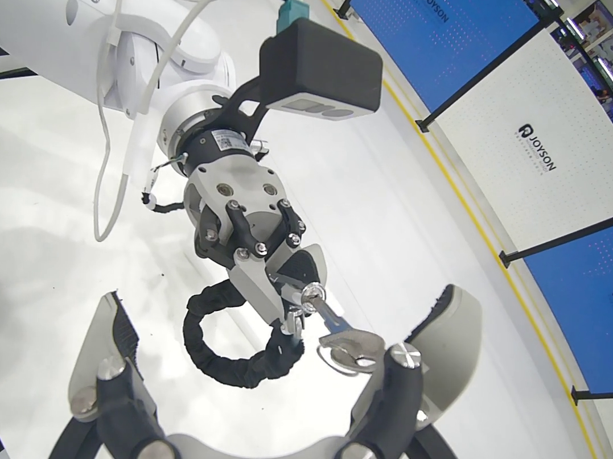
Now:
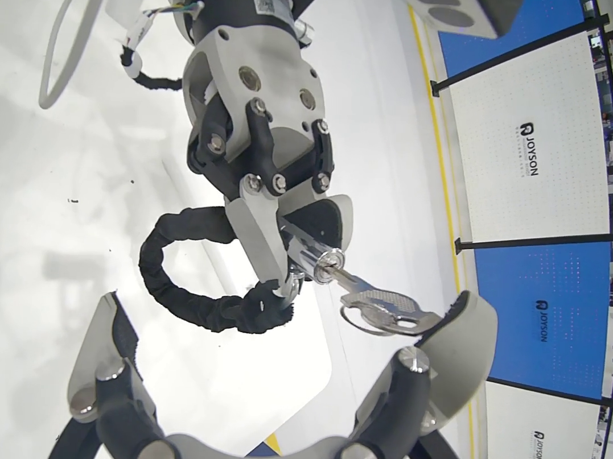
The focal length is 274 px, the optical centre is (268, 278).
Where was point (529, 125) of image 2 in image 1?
[527, 126]
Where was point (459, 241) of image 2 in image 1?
[503, 254]
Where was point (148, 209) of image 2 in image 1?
[181, 296]
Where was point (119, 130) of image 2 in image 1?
[152, 241]
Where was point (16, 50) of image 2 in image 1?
[70, 203]
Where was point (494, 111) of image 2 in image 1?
[487, 126]
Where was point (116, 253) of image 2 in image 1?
[161, 339]
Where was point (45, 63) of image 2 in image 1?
[94, 207]
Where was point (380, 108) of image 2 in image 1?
[376, 159]
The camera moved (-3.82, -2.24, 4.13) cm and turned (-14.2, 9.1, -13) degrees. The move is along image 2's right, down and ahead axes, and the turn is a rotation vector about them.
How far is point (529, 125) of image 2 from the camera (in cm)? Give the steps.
In image 1: (527, 126)
Lens distortion: too large to triangulate
Depth ≈ 190.7 cm
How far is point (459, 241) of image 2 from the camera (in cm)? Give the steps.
In image 1: (503, 254)
Lens distortion: too large to triangulate
Depth ≈ 257.7 cm
